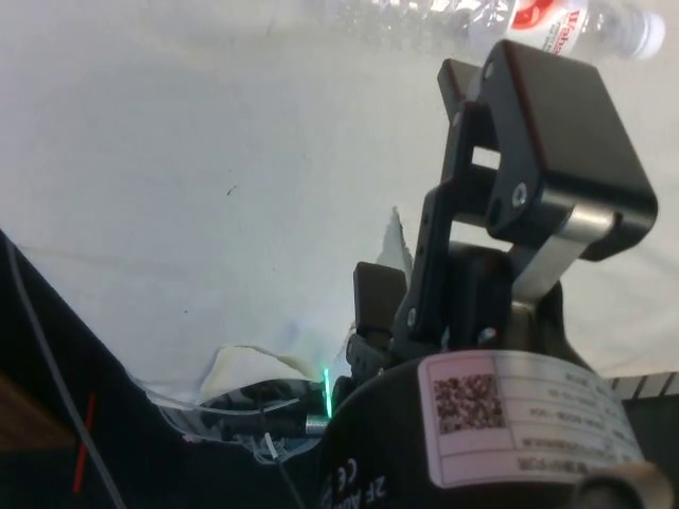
Input: Work out how far pixel column 102, row 180 is from the camera's viewpoint.
a. 22.6 in b. 2.1 in c. 4.7 in d. 10.3 in
Output: a.
Input: From where this photo was taken, how far away is pixel column 648, row 279?
a. 28.8 in b. 17.3 in c. 10.4 in
Output: a.
Input: Checking: how far is pixel column 90, row 148 from my camera right now?
a. 68.9 in b. 11.9 in c. 38.4 in d. 21.4 in
Output: d.
Input: I'd like to know which is nearer the camera: pixel column 284, row 70 or pixel column 332, row 348.
a. pixel column 284, row 70 b. pixel column 332, row 348
Output: a.
Input: Give an estimate of the distance between pixel column 90, row 148 and pixel column 377, row 45.
a. 10.0 in b. 19.9 in c. 14.1 in d. 28.1 in
Output: a.
Input: Which object has the greater depth, pixel column 377, row 45 or pixel column 214, row 379?
a. pixel column 377, row 45 b. pixel column 214, row 379
Output: b.
Input: Please estimate how far pixel column 332, row 348 lies from pixel column 284, row 70.
a. 28.6 in b. 14.8 in
Output: b.
